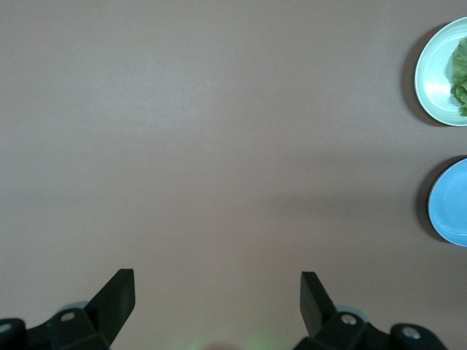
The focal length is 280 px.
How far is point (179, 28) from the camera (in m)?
0.560
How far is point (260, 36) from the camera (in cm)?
55.7
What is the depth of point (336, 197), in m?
0.613
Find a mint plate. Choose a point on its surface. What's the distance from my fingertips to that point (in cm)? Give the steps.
Where the fingertips would meet: pixel (218, 284), depth ~ 16.4 cm
Mint plate: pixel (436, 72), depth ~ 55.2 cm
Forward = object depth - fingertip depth = 55.2 - 16.4 = 38.8 cm
Right of the fingertips ~ 40.6 cm
Down from the fingertips ~ -27.1 cm
Total distance = sqrt(forward**2 + right**2 + down**2) = sqrt(38.8**2 + 40.6**2 + (-27.1)**2) = 62.4 cm
